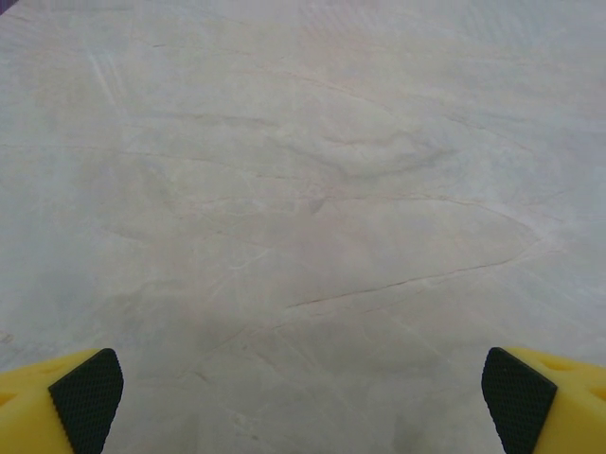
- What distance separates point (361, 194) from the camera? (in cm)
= 18.3
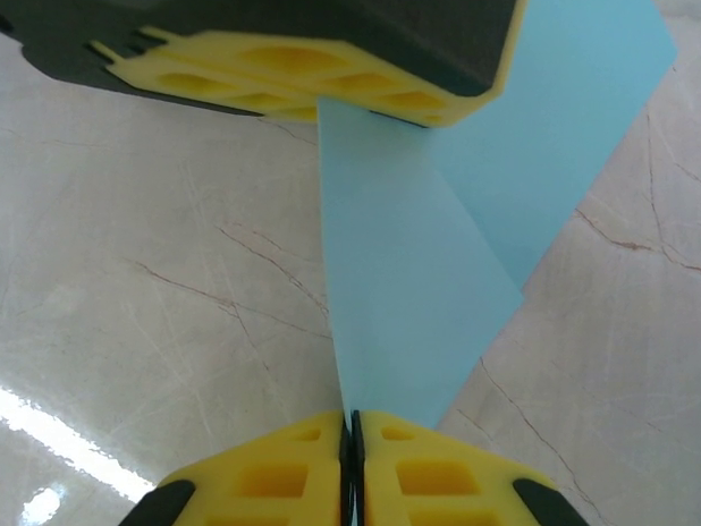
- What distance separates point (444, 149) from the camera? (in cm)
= 12.4
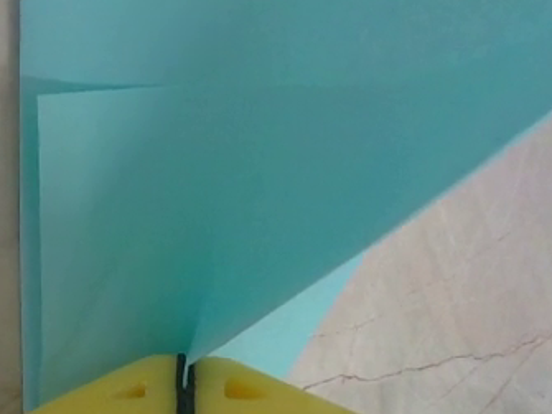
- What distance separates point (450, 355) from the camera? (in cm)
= 15.0
